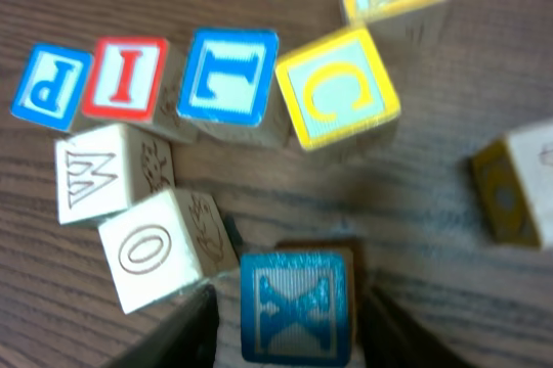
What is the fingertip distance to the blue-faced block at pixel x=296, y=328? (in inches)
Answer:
approx. 0.3in
